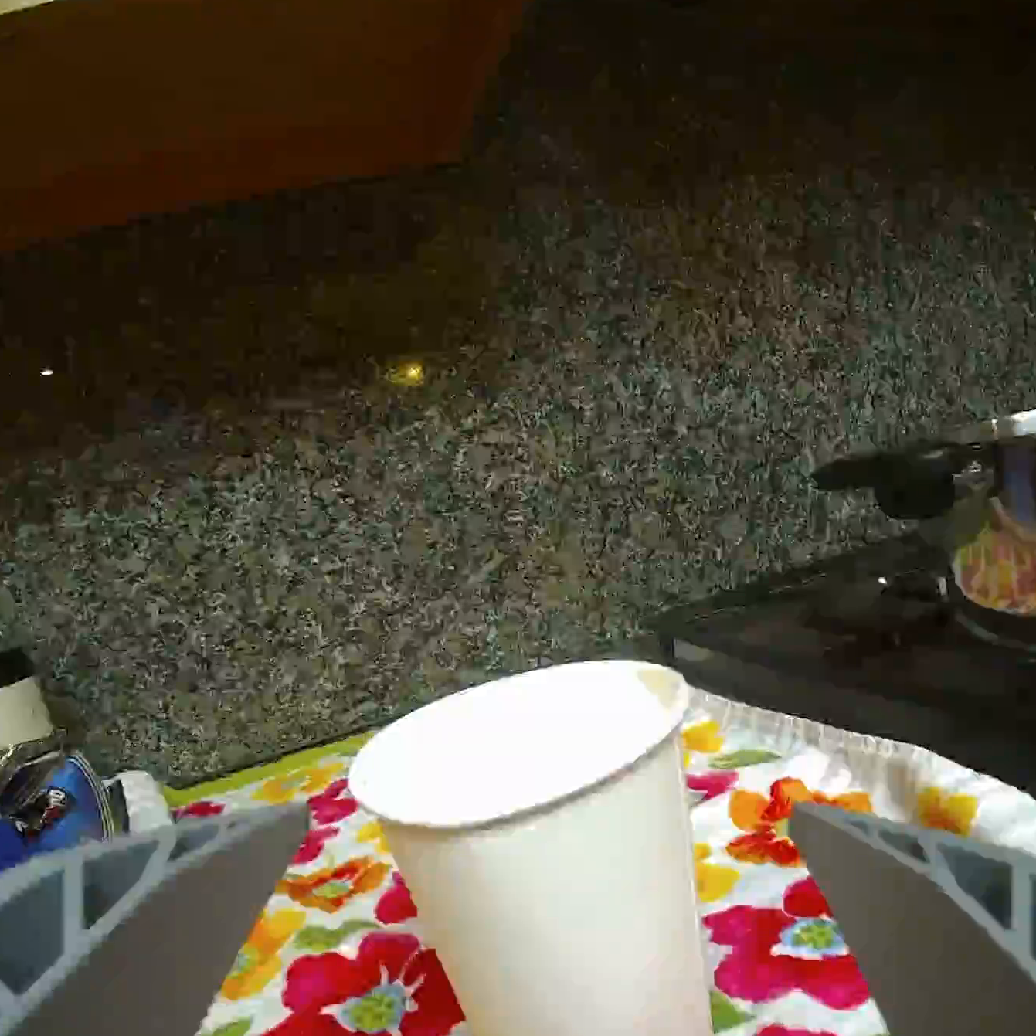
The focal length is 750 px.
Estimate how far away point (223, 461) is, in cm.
59.4
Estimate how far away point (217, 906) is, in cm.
9.1
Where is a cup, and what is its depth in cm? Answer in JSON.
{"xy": [547, 898], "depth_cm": 14.8}
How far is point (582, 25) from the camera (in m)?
0.649
